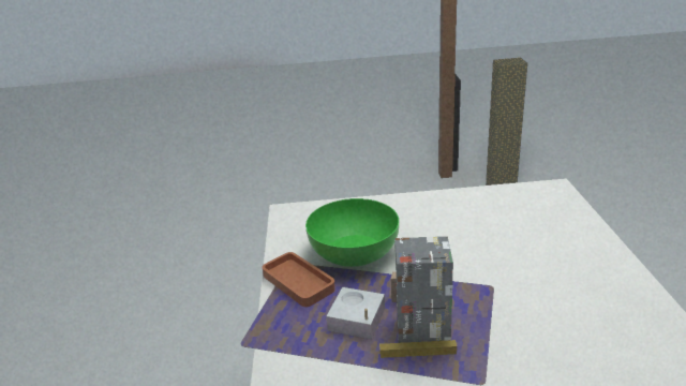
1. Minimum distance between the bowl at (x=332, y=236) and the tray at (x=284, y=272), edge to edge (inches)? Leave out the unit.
1.0
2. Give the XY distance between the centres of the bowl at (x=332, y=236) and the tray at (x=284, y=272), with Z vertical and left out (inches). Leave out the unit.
6.1
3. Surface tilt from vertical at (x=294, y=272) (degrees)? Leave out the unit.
90
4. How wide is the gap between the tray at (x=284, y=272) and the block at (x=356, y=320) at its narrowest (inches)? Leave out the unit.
1.4
